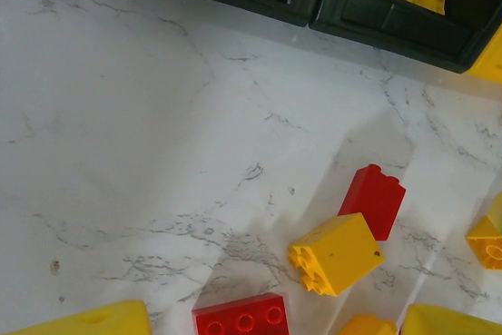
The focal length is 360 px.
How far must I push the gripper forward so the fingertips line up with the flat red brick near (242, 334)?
Approximately 5.8 centimeters.
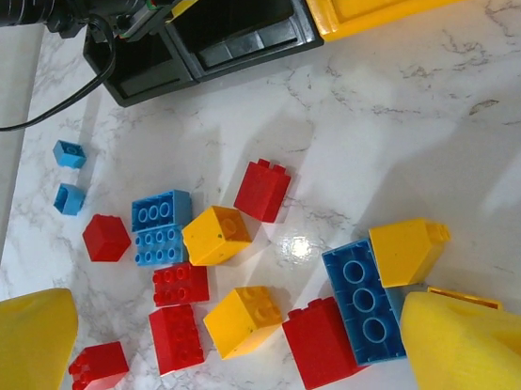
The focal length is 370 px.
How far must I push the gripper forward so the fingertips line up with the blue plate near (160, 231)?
Approximately 20.5 centimeters.
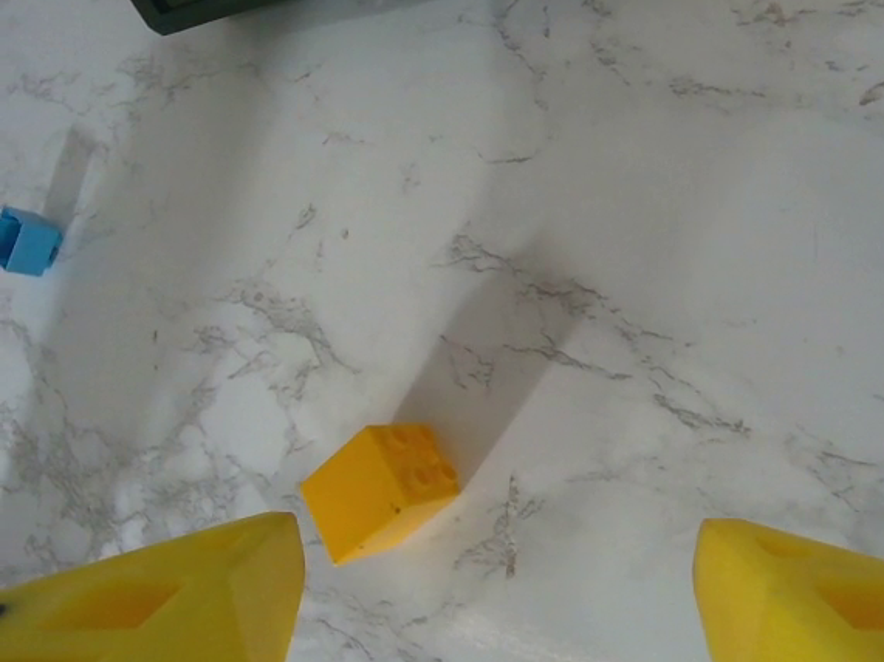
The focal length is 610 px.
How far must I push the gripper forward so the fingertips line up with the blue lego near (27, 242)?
Approximately 27.1 centimeters.
